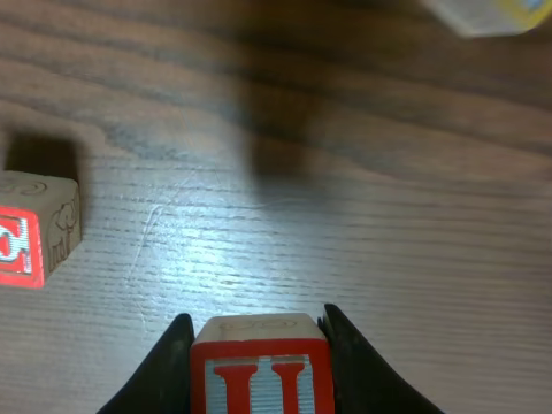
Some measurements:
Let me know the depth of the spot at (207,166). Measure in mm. 139 millimetres
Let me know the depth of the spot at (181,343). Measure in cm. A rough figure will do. 8 centimetres
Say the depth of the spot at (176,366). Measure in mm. 70 millimetres
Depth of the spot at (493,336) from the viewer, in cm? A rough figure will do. 18 centimetres
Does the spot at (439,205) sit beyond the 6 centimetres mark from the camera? yes
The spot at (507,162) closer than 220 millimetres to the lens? yes
